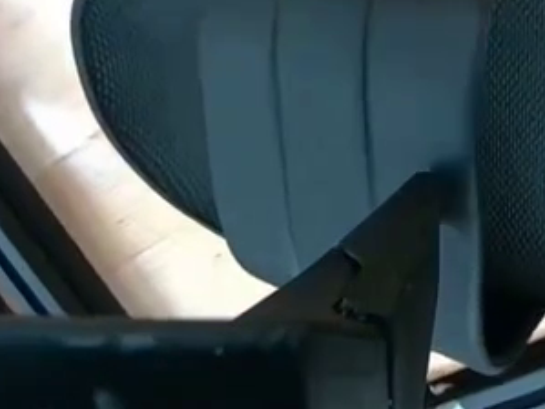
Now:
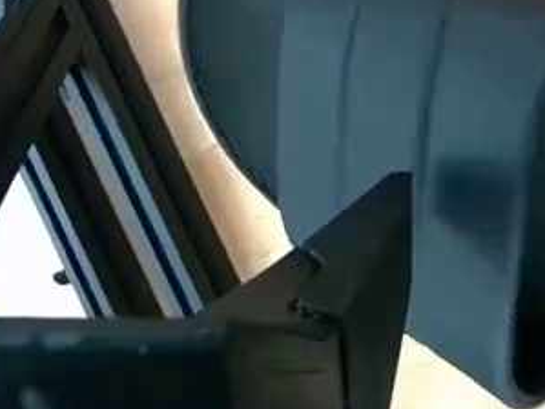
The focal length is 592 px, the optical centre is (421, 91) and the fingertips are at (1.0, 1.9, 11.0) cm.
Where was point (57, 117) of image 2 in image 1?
out of view
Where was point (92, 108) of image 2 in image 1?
out of view
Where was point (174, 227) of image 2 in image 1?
[25, 247]
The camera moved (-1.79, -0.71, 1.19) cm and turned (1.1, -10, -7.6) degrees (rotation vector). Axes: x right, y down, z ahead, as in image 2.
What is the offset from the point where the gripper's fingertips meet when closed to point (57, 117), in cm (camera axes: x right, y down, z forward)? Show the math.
In image 1: out of view, so can't triangulate
Depth by eye ≈ 21.8 cm
Right of the camera = (x - centre x) * depth / focal length = (57 - 421) * 21.8 / 592 = -13.4 cm
Down from the camera = (y - centre y) * depth / focal length = (117 - 91) * 21.8 / 592 = 1.0 cm
From the fingertips = (right, down, depth) - fingertips = (-13.4, 1.0, 21.8) - (1.0, 1.9, 11.0) = (-14.4, -0.9, 10.8) cm
Would the fingertips close on that exact spot? no
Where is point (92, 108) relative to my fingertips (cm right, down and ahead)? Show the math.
In image 1: out of view, so can't triangulate
Depth by eye ≈ 21.6 cm
Right of the camera = (x - centre x) * depth / focal length = (92 - 421) * 21.6 / 592 = -12.0 cm
Down from the camera = (y - centre y) * depth / focal length = (108 - 91) * 21.6 / 592 = 0.6 cm
From the fingertips = (right, down, depth) - fingertips = (-12.0, 0.6, 21.6) - (1.0, 1.9, 11.0) = (-13.0, -1.3, 10.6) cm
Would the fingertips close on that exact spot? no
